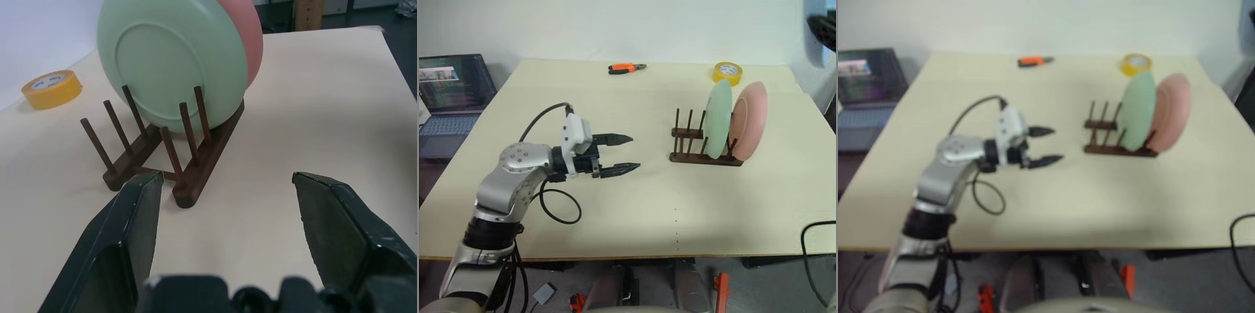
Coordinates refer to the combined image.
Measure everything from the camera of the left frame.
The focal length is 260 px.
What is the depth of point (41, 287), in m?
0.210
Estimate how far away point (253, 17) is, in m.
0.268
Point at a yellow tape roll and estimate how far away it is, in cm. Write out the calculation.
Position in the image: (53, 88)
Endpoints: (27, 99), (78, 79)
Size in pixels = √((78 − 27)² + (99 − 79)²) = 55 px
Real size ≈ 9.8 cm
Distance = focal length × real size / size in pixels = 260 × 9.8 / 55 = 46.3 cm
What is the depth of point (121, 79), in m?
0.280
